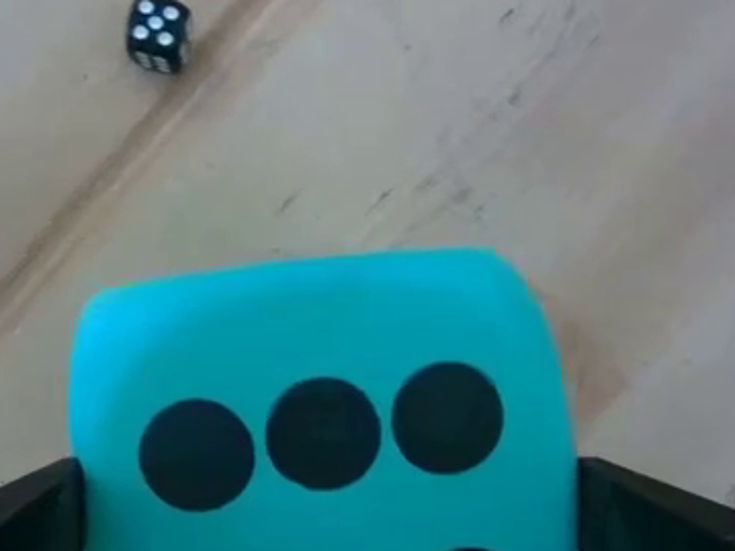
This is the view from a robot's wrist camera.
If the image is given a quarter turn counterclockwise, would the tiny black die near (158, 31) end up below or above the teal die near (322, 422)? -> below
Suppose a toss meant for the teal die near (322, 422) hit the tiny black die near (158, 31) instead. Did it go wide to the left or right of the target, as seen by the camera? -> left
If the two objects were actually the same size, which would look bigger in the image, the tiny black die near (158, 31) or the teal die near (322, 422)? -> the teal die
